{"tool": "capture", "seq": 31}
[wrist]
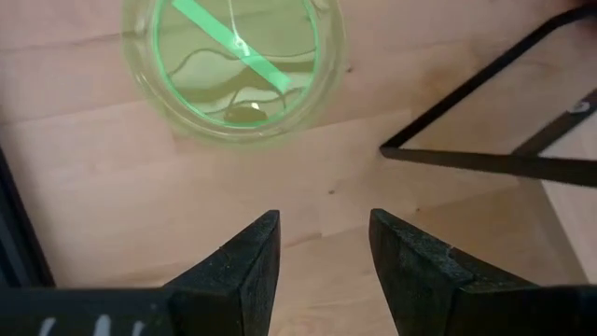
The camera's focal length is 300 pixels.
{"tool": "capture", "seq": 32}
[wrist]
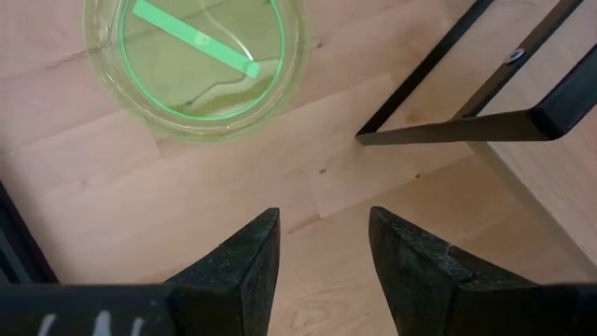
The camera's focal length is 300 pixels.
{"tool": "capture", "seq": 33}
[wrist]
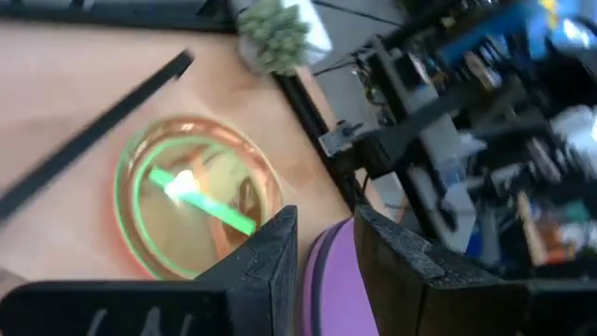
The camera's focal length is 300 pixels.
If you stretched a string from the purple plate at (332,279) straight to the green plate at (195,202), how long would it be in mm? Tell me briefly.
About 137 millimetres.
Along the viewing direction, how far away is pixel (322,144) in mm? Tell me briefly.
Depth: 704 millimetres.
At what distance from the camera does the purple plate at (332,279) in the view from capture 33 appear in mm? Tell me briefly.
Somewhere near 271 millimetres.
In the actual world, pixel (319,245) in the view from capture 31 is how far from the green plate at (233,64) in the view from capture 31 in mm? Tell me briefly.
They're about 165 millimetres apart.
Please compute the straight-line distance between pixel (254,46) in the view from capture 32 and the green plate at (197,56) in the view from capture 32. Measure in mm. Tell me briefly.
Straight line: 44 millimetres.
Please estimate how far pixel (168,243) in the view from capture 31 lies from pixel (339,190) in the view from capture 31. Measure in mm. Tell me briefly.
Estimated: 147 millimetres.
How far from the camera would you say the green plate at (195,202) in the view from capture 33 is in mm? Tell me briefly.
248 millimetres.
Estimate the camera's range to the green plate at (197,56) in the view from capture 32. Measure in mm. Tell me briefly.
I'd estimate 230 millimetres.
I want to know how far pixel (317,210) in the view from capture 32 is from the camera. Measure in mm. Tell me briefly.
Around 258 millimetres.
